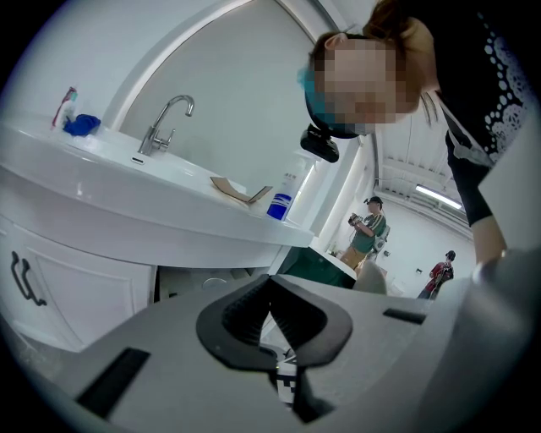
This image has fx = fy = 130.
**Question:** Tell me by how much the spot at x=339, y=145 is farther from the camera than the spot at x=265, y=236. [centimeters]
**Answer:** Just about 103.0cm.

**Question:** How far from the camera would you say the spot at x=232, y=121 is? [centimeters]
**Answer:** About 69.8cm.

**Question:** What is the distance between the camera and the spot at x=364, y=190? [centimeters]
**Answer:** Maybe 265.3cm.

